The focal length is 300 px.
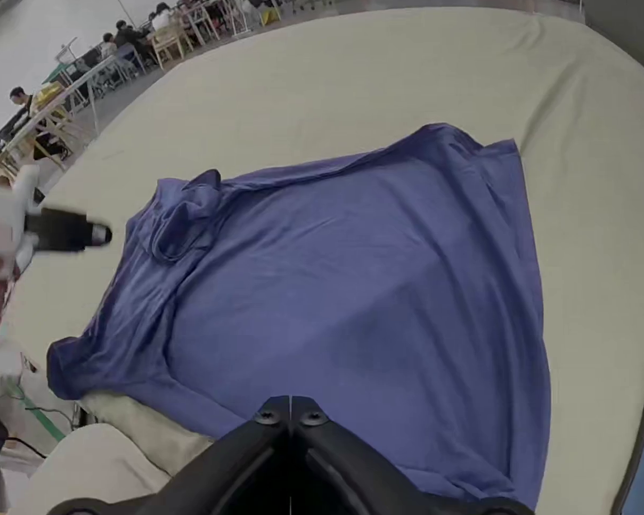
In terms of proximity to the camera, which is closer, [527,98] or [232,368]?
[232,368]

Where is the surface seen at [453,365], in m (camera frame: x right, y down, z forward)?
(0.108, 0.086, 0.222)

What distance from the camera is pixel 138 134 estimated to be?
2.472 feet

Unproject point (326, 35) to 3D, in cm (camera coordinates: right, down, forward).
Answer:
(3.4, -74.8, 84.9)

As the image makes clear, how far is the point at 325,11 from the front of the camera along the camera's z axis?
358.8 centimetres

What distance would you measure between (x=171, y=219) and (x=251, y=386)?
9.38 inches

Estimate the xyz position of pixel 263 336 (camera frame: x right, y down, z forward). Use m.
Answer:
(-0.055, 0.075, 0.276)

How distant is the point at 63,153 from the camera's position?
2.928m

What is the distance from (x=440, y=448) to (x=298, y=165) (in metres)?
0.375

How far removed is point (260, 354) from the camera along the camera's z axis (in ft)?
0.868

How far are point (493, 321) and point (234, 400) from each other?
0.782 feet

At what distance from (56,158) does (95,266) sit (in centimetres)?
422.1

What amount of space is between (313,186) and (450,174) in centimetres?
17.3

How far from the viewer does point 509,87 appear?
0.435m

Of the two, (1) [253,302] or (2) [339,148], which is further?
(2) [339,148]

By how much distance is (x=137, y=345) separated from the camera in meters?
0.282

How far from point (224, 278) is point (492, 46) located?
2.668 feet

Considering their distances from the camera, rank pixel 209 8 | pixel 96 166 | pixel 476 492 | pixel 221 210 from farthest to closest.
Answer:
pixel 209 8 > pixel 96 166 > pixel 221 210 > pixel 476 492

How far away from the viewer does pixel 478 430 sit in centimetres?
18.9

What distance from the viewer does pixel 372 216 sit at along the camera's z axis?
0.332 m

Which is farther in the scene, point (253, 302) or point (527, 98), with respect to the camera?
point (527, 98)

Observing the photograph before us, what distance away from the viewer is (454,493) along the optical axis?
0.519 ft

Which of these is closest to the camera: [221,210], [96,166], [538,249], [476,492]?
[476,492]
